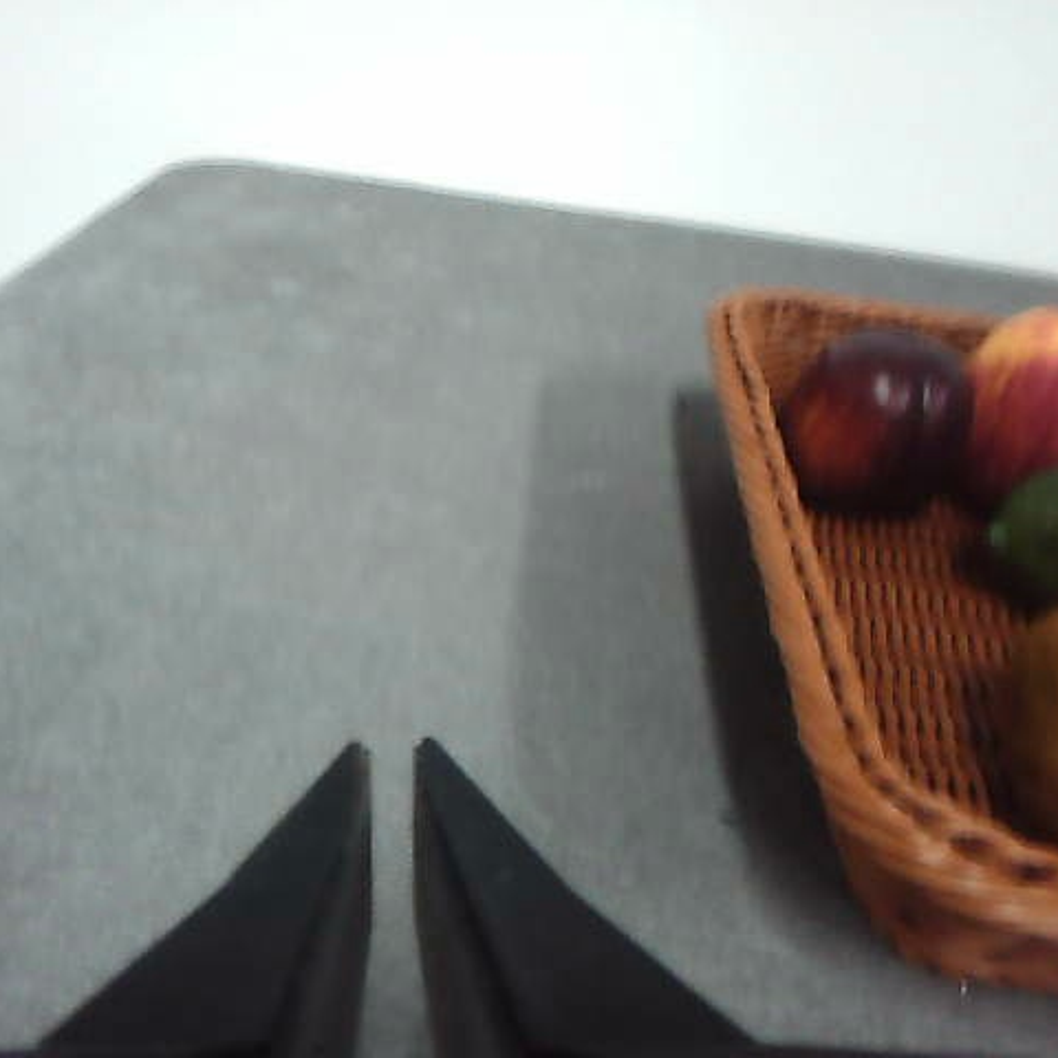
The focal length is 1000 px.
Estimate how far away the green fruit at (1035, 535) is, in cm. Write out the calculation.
Physical size ≈ 3.7 cm
Edges: (1035, 477), (1035, 594)
Size in the image = 594 - 477 = 117 px
Distance = focal length * physical size / size in the image = 1000 * 3.7 / 117 = 31.6 cm
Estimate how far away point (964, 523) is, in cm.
37.2
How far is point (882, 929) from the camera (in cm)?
23.6
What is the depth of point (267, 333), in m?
0.486
